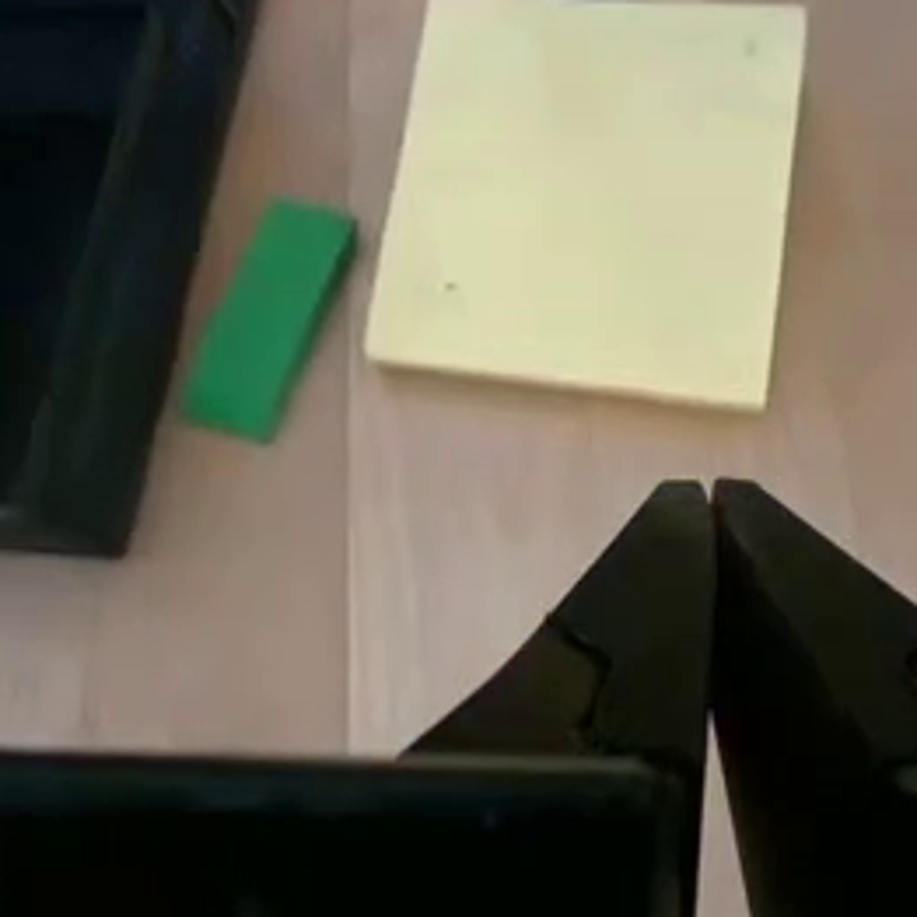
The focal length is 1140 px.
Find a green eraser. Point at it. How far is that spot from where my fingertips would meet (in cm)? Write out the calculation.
Where the fingertips would meet: pixel (707, 532), depth ≈ 11.0 cm
Green eraser: pixel (260, 334), depth ≈ 22.8 cm
Forward = object depth − fingertip depth = 22.8 − 11.0 = 11.8 cm
Right of the fingertips ≈ -7.9 cm
Down from the fingertips ≈ -1.9 cm
Total distance = √(forward² + right² + down²) = √(11.8² + (-7.9)² + (-1.9)²) = 14.3 cm
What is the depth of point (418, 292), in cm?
22.1
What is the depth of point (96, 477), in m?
0.201
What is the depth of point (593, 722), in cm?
6.2
